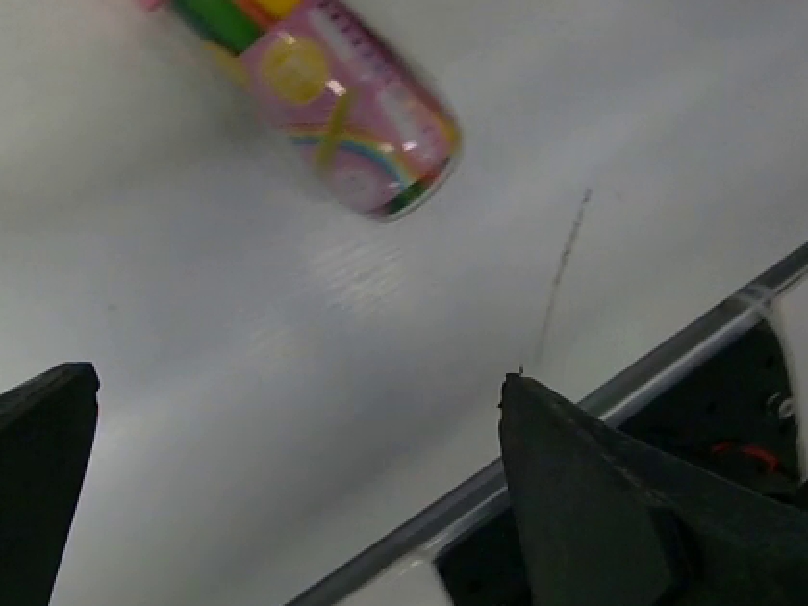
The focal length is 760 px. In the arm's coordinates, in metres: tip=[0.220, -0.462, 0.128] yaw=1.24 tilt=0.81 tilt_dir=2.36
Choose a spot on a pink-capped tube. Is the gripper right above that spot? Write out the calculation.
Pink-capped tube: pixel (283, 45)
Going straight down, the gripper lands at: (165, 300)
Offset right in the image ≈ 0.027 m
Offset up in the image ≈ 0.077 m
Image right, in the arm's axes = (cos(yaw), sin(yaw)) = (cos(1.24), sin(1.24)) = (0.325, 0.946)
Image up, in the arm's axes = (-sin(yaw), cos(yaw)) = (-0.946, 0.325)
Move = offset right × image right + offset up × image up = 0.027 × (0.325, 0.946) + 0.077 × (-0.946, 0.325) = (-0.064, 0.051) m
New position = tip + move = (0.220, -0.462) + (-0.064, 0.051) = (0.156, -0.411) m
Distance to move = √((-0.064)² + 0.051²) = 0.082 m
Lined up (within 0.02 m)? 0.082 ≥ 0.02, so no
